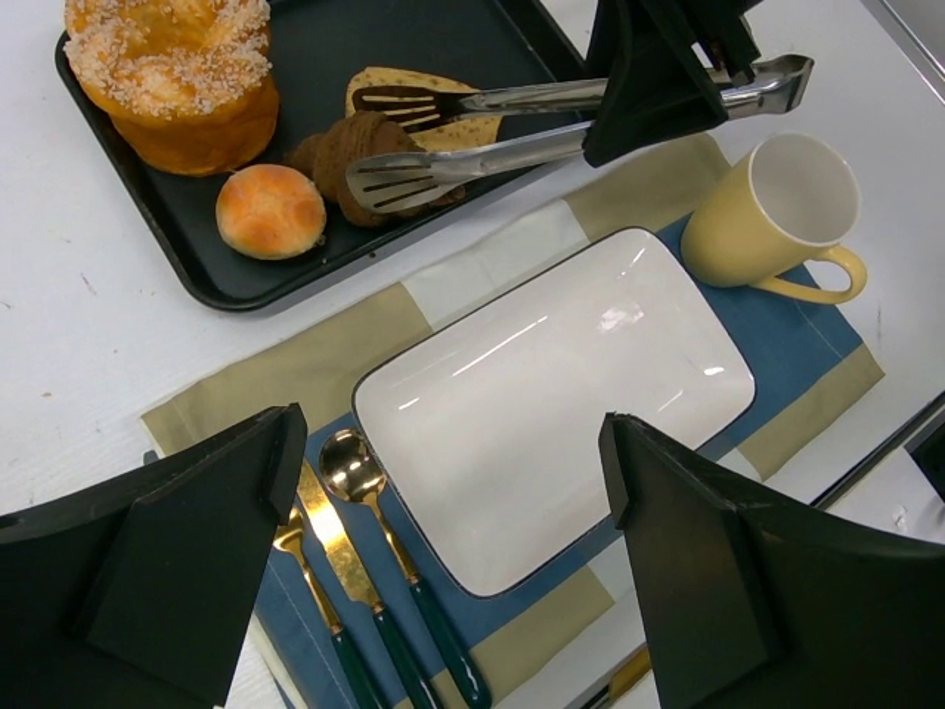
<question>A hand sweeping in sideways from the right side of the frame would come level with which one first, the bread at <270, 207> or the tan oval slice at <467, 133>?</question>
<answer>the tan oval slice</answer>
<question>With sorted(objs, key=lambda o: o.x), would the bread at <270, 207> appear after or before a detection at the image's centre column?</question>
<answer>before</answer>
